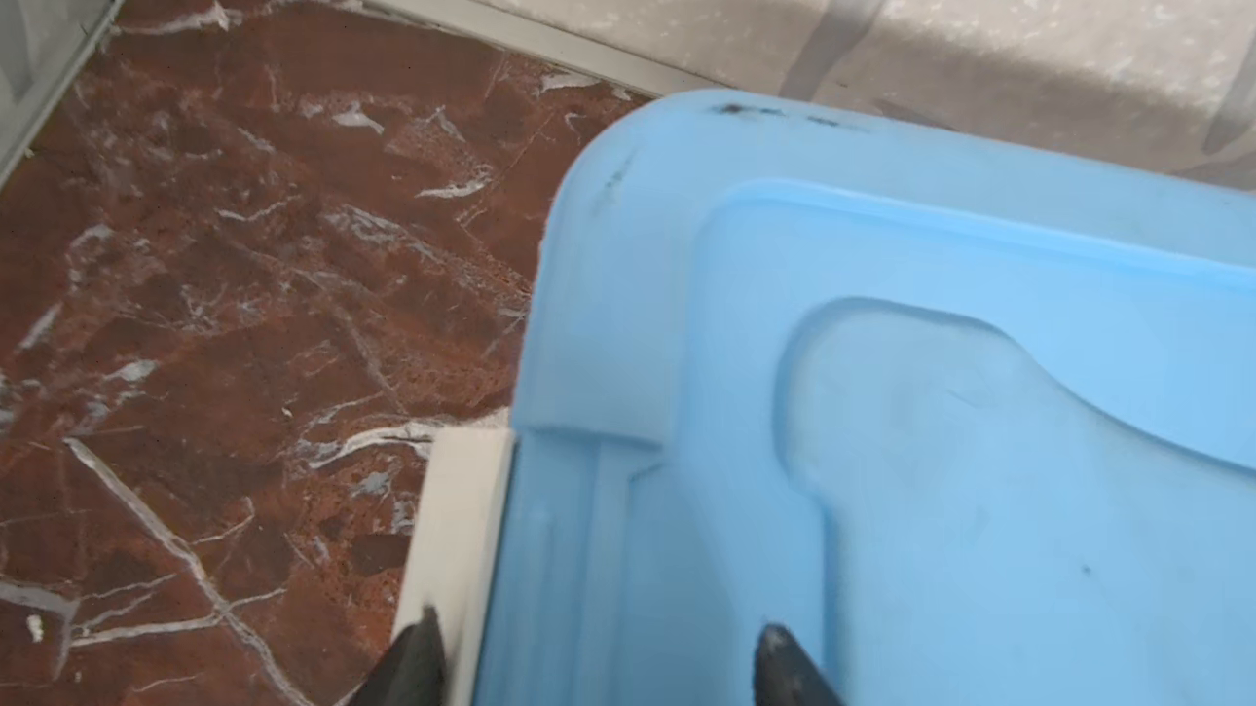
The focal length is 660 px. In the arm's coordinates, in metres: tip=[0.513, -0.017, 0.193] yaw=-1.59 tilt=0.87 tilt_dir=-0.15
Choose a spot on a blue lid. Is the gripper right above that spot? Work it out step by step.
Blue lid: at (1098, 437)
Where the gripper would land: (516, 616)
Offset right in the picture ≈ 0.117 m
Offset up in the picture ≈ 0.038 m
Picture right, in the arm's axes = (cos(yaw), sin(yaw)) = (cos(-1.59), sin(-1.59)) = (-0.019, -1.000)
Picture up, in the arm's axes = (-sin(yaw), cos(yaw)) = (1.000, -0.019)
Move = offset right × picture right + offset up × picture up = 0.117 × (-0.019, -1.000) + 0.038 × (1.000, -0.019) = (0.036, -0.118) m
New position = tip + move = (0.513, -0.017) + (0.036, -0.118) = (0.549, -0.135) m
Distance to move = √(0.036² + (-0.118)²) = 0.123 m
Lined up (within 0.02 m)? 0.123 ≥ 0.02, so no
